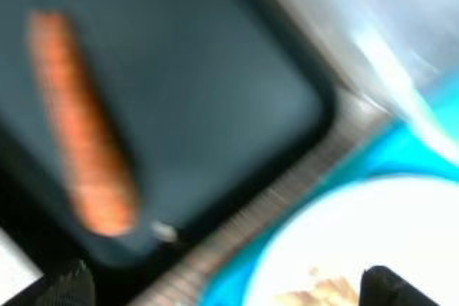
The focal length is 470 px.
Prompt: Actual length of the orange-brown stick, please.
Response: Maybe 13.2cm.

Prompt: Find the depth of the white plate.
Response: Approximately 28.2cm.

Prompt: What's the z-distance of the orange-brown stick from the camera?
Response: 26.6cm from the camera.

